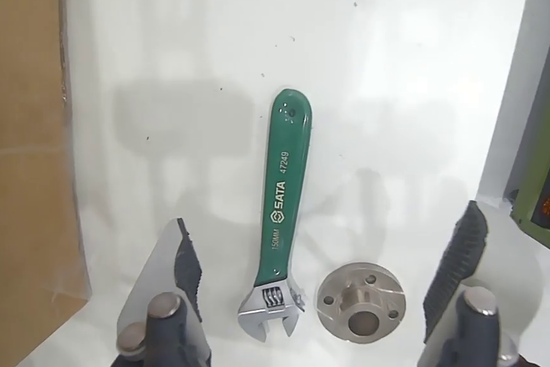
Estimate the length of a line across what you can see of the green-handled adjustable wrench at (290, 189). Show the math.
True size ≈ 13.7 cm
Endpoints: (269, 319), (306, 98)
Size in the image = √((306 − 269)² + (319 − 98)²) = 224 px
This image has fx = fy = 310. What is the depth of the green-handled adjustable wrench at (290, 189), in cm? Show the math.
Depth = focal length × true size ÷ size in the image = 310 × 13.7 ÷ 224 = 19.0 cm
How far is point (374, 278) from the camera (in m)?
0.189
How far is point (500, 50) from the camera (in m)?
0.147
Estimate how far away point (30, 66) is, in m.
0.141
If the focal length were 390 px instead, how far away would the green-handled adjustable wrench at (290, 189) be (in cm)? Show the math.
Depth = focal length × true size ÷ size in the image = 390 × 13.7 ÷ 224 = 23.9 cm
